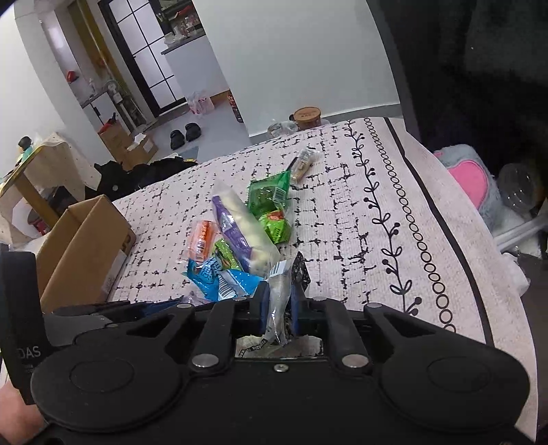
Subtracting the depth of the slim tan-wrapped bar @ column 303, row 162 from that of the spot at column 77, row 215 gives 5.3 centimetres.
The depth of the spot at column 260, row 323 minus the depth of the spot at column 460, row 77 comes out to -8.4 centimetres.
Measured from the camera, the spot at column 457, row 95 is 19.5 centimetres away.
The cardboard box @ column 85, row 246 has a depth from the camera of 27.8 centimetres.
